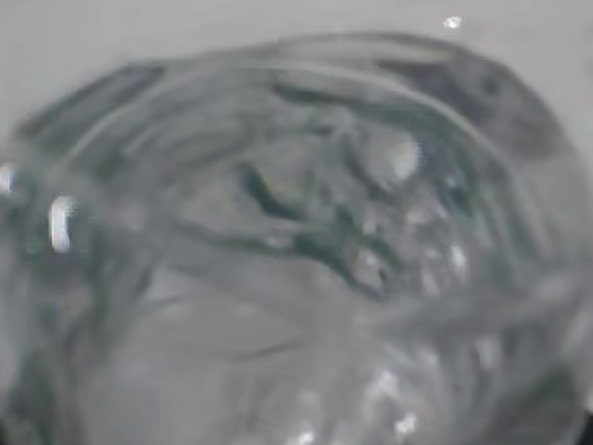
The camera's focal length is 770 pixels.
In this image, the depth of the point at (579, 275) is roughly 17.4cm.
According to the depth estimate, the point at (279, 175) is 21.6cm from the camera.
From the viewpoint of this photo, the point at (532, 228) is 18.7cm away.
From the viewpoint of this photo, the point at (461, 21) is 27.0cm away.
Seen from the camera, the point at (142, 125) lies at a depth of 24.4cm.
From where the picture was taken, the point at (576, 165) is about 20.2cm away.
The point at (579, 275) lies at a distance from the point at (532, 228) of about 1.8cm.
